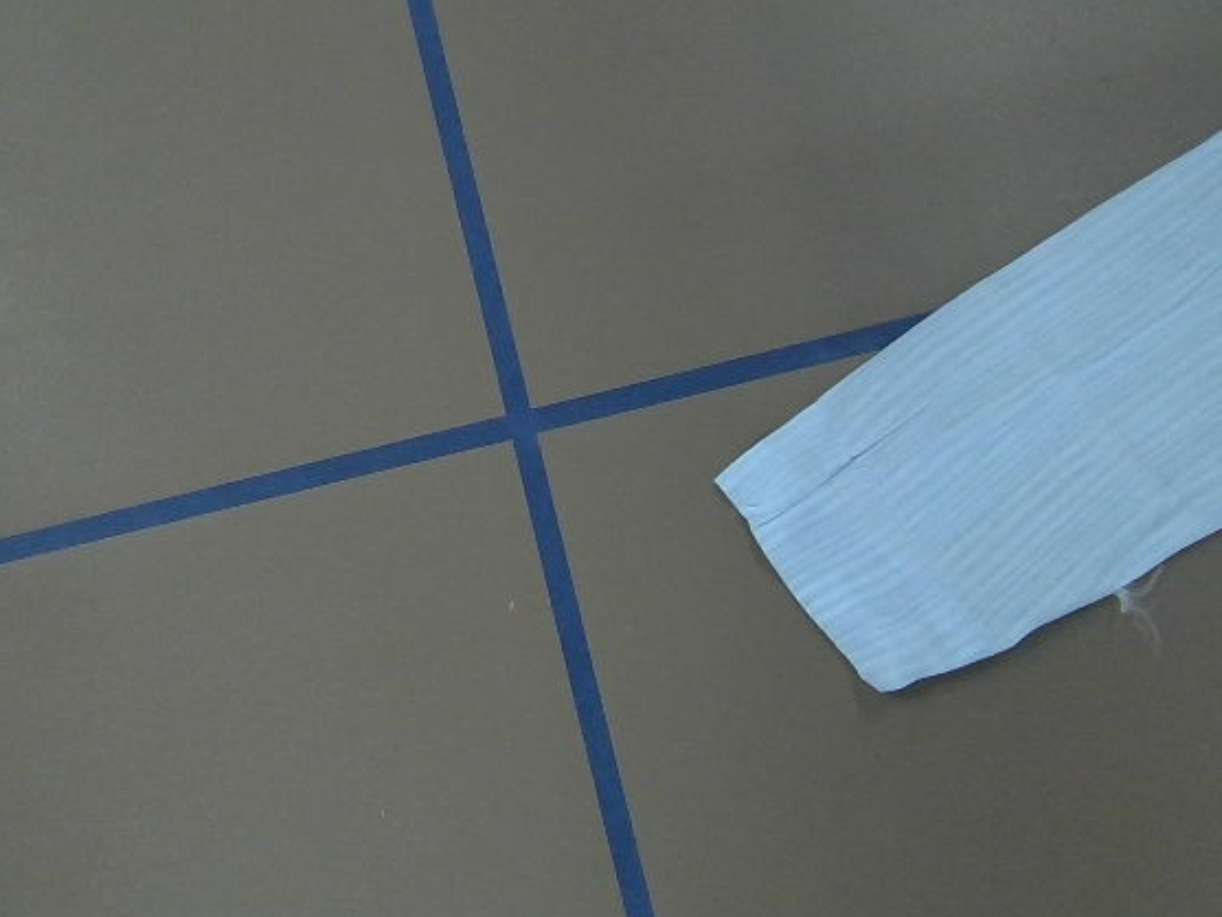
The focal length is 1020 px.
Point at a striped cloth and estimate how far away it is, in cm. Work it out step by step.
Location: (1019, 455)
Endpoints: (961, 297), (1140, 576)
Apparent span = sqrt((1140 - 961)^2 + (576 - 297)^2) = 331 px
Physical span ≈ 12.2 cm
Distance from the camera = focal length * physical span / apparent span = 1020 * 12.2 / 331 = 37.6 cm
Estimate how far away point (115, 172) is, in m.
0.421
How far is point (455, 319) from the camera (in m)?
0.404
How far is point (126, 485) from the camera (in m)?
0.402
